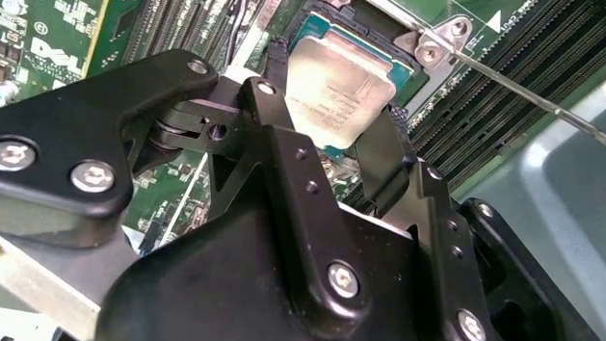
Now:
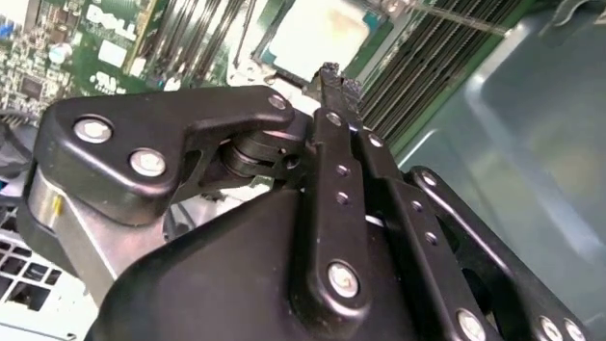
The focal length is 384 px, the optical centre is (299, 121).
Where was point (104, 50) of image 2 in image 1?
hidden
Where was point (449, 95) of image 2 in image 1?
[499, 164]
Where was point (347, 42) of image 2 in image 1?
[366, 103]
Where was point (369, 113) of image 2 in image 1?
hidden
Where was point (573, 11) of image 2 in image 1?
out of view
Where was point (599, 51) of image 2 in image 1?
out of view
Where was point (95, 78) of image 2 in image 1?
hidden
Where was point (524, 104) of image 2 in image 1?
out of view
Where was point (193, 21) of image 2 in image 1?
hidden
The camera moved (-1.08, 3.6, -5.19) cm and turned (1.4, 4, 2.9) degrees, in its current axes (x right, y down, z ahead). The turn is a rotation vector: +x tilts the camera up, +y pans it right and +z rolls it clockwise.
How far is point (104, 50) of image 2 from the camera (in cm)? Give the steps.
Same point in image 1: hidden, so can't triangulate
Depth by eye ~ 21.3 cm
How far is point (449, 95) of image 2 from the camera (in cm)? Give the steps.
Same point in image 1: (499, 164)
Lens distortion: small
With the camera's turn undone = (499, 164) rotated by (-1.4, -4, -2.9) degrees = (469, 163)
Parallax in y = 163 - 95 = 68 px
Pixels from centre = 163 - 121 = 42 px
Depth = (focal length * move down - pixels from centre * move ahead) / parallax = (384 * 3.6 - 42 * (-5.19)) / 68 = (1382.4 - (-217.98)) / 68 = 1600.38 / 68 = 23.5 cm
